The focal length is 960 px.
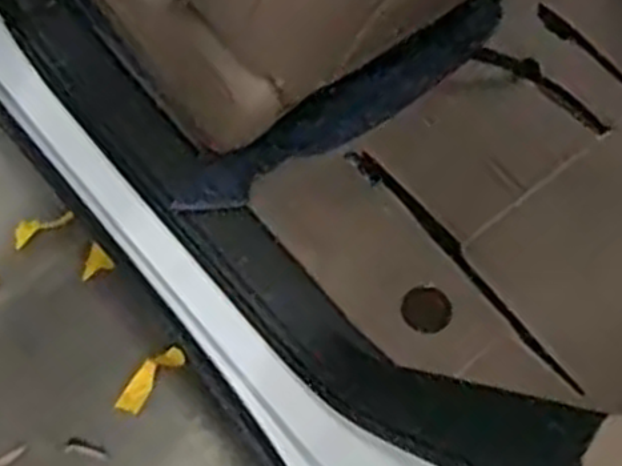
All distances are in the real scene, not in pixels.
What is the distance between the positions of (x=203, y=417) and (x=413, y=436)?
533 mm

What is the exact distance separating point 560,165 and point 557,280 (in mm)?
150

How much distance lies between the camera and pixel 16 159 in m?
1.444

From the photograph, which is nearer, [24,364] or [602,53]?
[602,53]

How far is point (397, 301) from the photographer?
1.178m

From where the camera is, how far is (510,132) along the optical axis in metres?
1.277

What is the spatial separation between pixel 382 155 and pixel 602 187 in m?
0.284

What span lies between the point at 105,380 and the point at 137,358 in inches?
2.26

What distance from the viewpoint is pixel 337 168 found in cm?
124.6

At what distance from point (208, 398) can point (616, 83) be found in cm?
74.1

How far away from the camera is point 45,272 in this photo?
150.5 centimetres

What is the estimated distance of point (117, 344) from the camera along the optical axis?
1486 millimetres

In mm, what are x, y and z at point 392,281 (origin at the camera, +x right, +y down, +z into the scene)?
(100, 60, 1184)

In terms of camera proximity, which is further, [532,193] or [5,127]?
[5,127]

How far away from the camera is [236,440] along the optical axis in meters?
1.431

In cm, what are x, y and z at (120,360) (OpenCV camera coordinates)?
(-29.3, 19.6, 148.1)

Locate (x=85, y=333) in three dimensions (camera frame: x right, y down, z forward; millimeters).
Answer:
(-349, 156, 1492)

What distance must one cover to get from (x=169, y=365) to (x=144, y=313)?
9.2 cm

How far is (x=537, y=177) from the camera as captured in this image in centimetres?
126.1

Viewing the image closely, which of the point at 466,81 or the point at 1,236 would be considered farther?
the point at 1,236

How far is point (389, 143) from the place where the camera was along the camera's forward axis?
1.273 m
